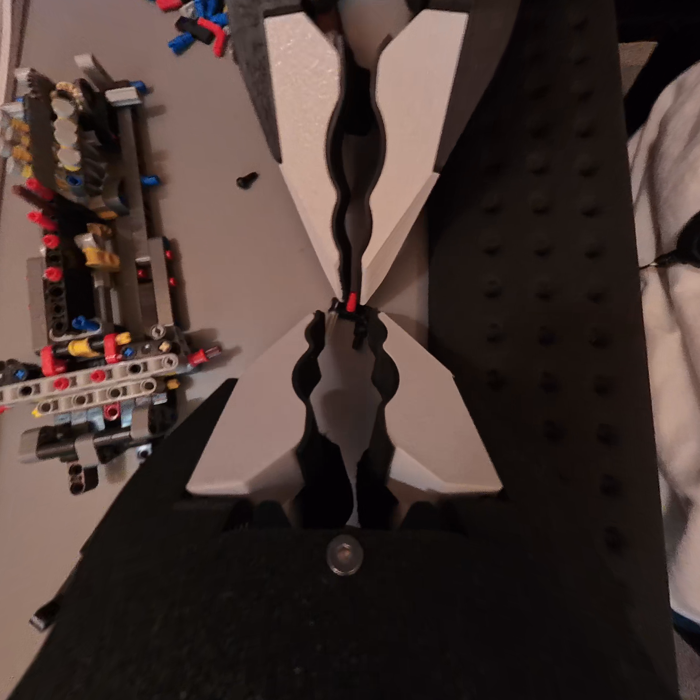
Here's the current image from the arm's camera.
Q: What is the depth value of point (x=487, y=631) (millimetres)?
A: 42 millimetres
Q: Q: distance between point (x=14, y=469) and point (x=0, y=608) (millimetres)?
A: 67 millimetres
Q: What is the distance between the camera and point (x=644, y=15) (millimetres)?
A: 203 millimetres
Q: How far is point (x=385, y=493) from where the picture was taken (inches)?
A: 6 inches
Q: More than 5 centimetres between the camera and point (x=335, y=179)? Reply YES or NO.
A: YES
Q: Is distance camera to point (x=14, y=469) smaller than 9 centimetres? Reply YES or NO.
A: NO
